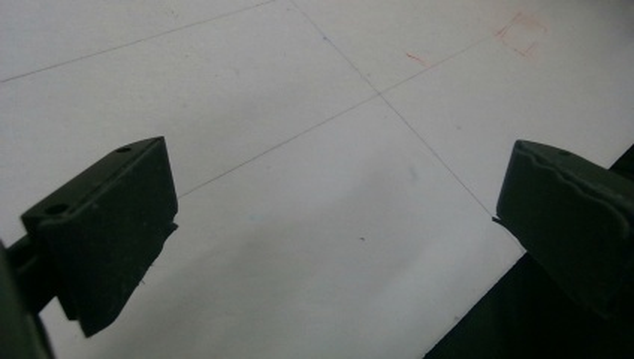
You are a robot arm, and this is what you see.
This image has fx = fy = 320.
How far is point 265,138 located from point 411,181, in mm? Number only.
73
So how far away from us is point 413,334 in this picture, in mm? Number only.
123
How much distance lies between point 350,172 and point 380,68, point to point, in mm? Number only.
75
Of point 350,172 and point 380,68, which is a longer way from the camera?
point 380,68
please estimate depth for point 195,47
Measure in mm. Number only.
173
Work out how far point 411,181 is from the camera's viewpoint. Measure in mm. Number only.
156
does point 277,171 exceed 80 mm in distance from the camera
Yes
In this picture, how far from the camera is point 265,138, in mm? Number only.
153
